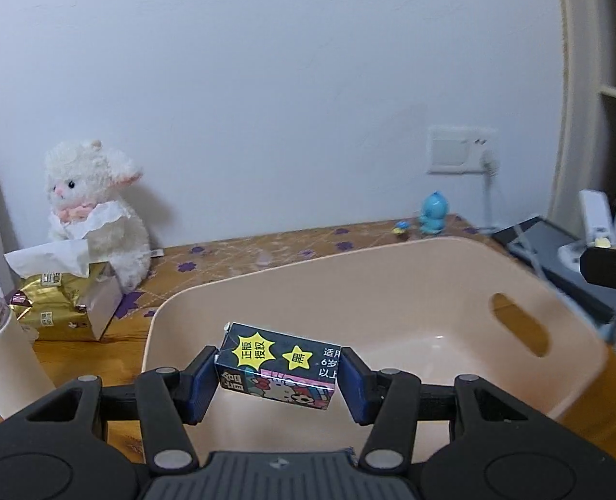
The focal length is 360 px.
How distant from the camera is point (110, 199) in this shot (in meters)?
0.44

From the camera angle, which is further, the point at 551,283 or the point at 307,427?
the point at 551,283

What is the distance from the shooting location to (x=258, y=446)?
26.0cm

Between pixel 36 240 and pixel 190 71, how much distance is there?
0.40 meters

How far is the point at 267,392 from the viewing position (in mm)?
135

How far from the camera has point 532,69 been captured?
22.74 inches

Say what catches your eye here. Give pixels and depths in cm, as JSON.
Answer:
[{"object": "blue figurine", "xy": [433, 207], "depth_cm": 58.1}, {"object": "small dark cartoon box", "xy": [278, 371], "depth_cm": 13.1}, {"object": "white plush lamb", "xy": [96, 210], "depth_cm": 41.6}, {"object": "beige plastic bin", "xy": [422, 262], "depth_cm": 33.1}, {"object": "gold tissue pack", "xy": [56, 310], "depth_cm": 35.2}]

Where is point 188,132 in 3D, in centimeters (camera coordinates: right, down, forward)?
(-18.1, -18.4, 51.2)

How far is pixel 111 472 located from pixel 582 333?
0.931 ft

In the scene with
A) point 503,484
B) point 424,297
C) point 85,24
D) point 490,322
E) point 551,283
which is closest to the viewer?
point 503,484

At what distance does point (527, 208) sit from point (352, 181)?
465mm

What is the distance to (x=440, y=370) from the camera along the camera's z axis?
32.5 cm

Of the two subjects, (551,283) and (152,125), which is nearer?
(152,125)

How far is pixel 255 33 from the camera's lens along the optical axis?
46.5 cm

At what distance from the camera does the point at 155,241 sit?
0.58 metres

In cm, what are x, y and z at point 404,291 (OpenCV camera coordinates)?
(9.3, 3.9, 33.7)

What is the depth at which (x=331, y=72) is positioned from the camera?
0.52 metres

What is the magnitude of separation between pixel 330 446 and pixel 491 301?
19.6 centimetres
